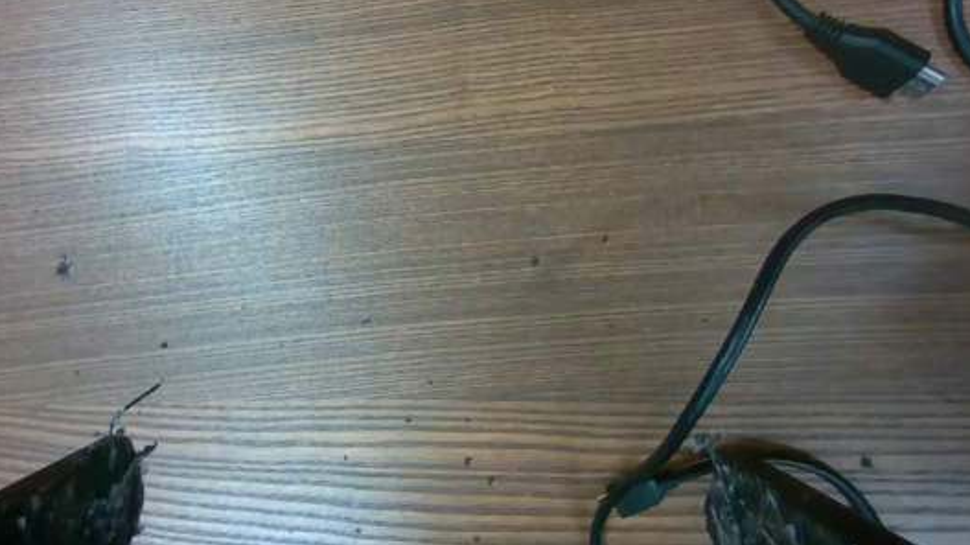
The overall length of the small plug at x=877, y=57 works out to 5.5 cm.
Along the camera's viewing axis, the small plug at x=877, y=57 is 24.1 cm out.
